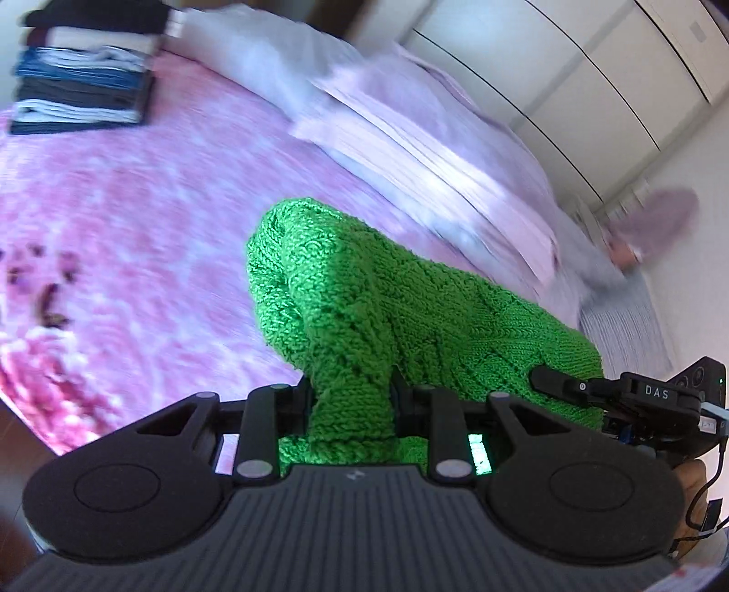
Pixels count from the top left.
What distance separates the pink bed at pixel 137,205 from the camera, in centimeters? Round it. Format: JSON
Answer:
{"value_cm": 47}
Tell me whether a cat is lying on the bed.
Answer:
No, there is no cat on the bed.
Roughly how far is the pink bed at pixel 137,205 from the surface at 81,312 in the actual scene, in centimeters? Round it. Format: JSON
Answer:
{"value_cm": 21}
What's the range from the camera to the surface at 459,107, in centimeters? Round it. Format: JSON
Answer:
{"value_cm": 85}
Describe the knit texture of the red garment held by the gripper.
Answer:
The garment at the gripper is green, not red, and it has a chunky, bumpy knit.
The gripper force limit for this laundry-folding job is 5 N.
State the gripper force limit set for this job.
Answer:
5 N
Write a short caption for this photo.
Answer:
A robot gripper holds up a piece of knitwear over a bed with a floral cover, with folded clothes stacked nearby.
